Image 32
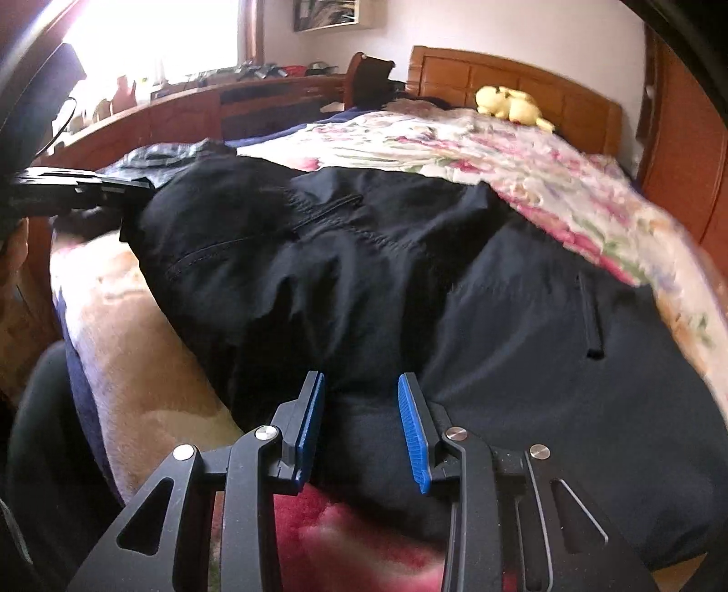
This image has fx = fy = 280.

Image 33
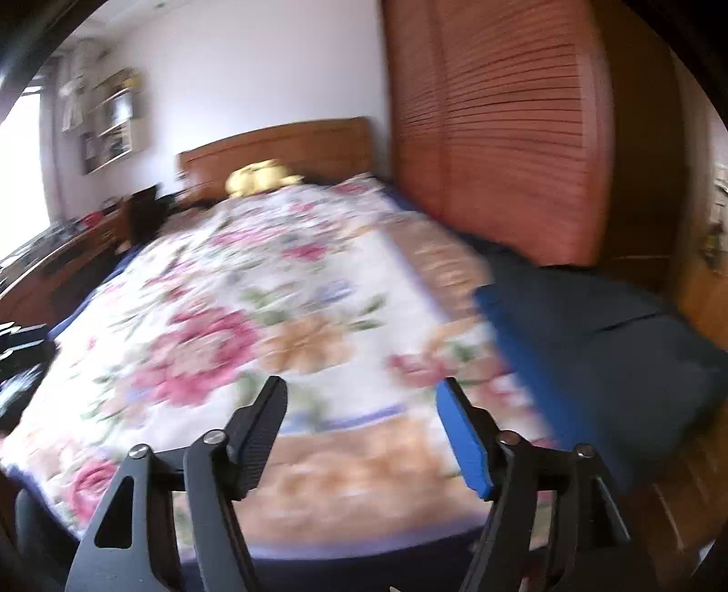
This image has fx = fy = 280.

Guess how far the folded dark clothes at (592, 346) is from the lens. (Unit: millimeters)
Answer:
About 268 mm
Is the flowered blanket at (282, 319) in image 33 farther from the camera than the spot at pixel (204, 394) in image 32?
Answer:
Yes
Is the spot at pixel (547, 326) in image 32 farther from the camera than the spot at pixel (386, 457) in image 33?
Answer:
No
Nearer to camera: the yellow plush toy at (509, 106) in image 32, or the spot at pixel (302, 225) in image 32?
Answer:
The spot at pixel (302, 225) in image 32
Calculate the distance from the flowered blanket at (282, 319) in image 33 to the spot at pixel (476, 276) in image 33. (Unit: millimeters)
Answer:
About 408 mm
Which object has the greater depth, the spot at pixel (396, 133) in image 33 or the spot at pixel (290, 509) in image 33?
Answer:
The spot at pixel (396, 133) in image 33
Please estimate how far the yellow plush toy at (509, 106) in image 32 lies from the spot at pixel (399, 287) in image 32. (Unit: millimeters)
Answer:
About 1534 mm
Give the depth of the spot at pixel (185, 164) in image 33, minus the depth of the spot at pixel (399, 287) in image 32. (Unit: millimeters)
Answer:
1345 mm
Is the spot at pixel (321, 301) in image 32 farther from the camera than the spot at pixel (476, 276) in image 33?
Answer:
No
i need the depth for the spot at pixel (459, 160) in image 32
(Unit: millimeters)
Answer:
About 487 mm
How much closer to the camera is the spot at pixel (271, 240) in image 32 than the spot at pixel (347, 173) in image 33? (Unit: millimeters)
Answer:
1611 mm
